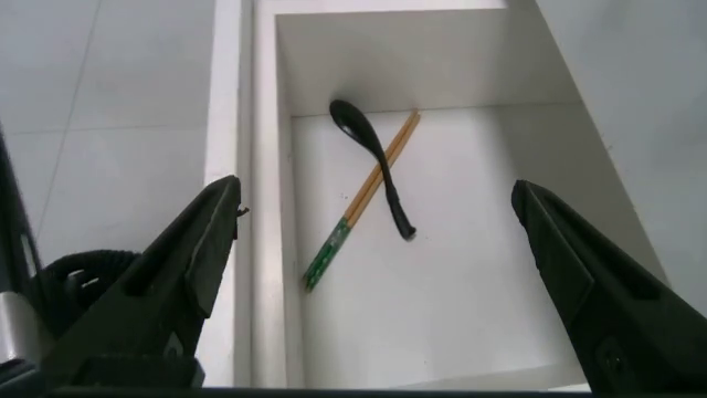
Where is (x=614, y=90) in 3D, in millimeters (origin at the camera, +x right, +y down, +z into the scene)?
(166, -67, 227)

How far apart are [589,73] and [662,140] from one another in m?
0.072

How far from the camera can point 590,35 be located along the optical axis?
241 millimetres

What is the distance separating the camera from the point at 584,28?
244mm

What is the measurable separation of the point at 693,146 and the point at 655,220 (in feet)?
0.149

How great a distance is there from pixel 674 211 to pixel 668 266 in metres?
0.032

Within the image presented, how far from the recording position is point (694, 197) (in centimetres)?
18.4

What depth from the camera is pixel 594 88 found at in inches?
9.52

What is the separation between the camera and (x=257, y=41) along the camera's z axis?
0.273 m

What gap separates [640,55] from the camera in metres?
0.208

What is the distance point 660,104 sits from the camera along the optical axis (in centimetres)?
19.8

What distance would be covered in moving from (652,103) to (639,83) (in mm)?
15

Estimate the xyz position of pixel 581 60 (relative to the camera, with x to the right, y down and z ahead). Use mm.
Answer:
(160, -95, 250)

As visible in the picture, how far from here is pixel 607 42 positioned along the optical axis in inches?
9.03
